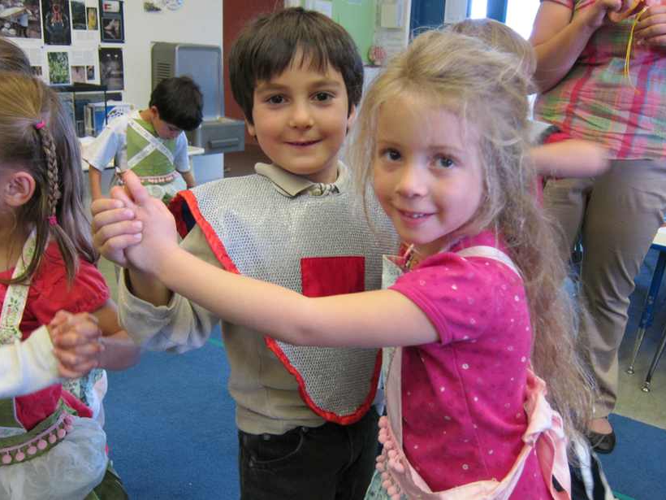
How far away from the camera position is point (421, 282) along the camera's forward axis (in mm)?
722

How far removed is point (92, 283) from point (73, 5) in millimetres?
2975

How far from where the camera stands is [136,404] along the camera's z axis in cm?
230

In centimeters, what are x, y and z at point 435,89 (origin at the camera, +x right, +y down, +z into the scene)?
(13, -20, 75)

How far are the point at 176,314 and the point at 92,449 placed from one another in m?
0.43

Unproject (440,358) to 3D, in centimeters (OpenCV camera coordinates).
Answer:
(14, 14, 76)

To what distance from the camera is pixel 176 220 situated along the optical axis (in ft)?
3.18

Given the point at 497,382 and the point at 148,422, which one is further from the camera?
the point at 148,422

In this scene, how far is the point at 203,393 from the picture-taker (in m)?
2.40

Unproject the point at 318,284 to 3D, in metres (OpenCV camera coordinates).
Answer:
(-0.02, 0.05, 0.96)

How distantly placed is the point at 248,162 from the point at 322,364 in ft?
19.3

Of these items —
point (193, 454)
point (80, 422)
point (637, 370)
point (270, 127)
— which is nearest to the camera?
point (270, 127)

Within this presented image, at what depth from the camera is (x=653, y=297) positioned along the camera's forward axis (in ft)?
8.64

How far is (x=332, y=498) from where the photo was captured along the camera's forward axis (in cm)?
107

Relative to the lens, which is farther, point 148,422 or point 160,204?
point 148,422

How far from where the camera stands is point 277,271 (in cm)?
94

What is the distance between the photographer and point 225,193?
0.95 metres

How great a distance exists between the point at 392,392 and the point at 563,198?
1135 mm

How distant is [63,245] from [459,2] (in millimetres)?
5657

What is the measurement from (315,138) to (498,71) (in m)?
0.31

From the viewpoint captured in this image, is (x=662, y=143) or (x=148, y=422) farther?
(x=148, y=422)

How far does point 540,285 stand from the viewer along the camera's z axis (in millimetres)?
894

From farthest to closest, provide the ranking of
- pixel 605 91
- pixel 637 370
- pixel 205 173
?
1. pixel 205 173
2. pixel 637 370
3. pixel 605 91
